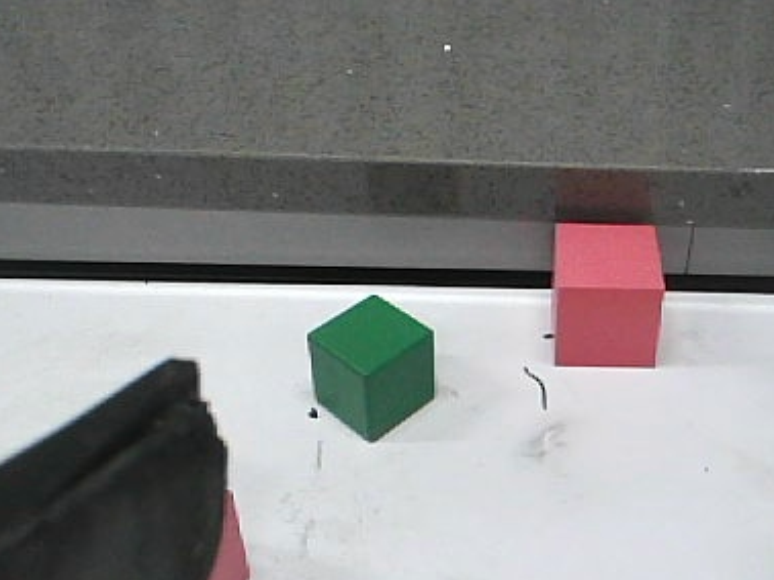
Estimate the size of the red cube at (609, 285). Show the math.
Actual span ≈ 8.1 cm
Opposite edges: (609, 226), (609, 365)
Span in pixels = 365 − 226 = 139 px
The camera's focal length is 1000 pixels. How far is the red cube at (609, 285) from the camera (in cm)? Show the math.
Distance from the camera = focal length × actual span ÷ span in pixels = 1000 × 8.1 ÷ 139 = 58.3 cm
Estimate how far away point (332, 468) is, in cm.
51.5
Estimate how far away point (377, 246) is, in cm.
62.7
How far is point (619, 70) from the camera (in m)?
0.686
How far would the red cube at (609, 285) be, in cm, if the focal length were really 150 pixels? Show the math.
Distance from the camera = focal length × actual span ÷ span in pixels = 150 × 8.1 ÷ 139 = 8.7 cm
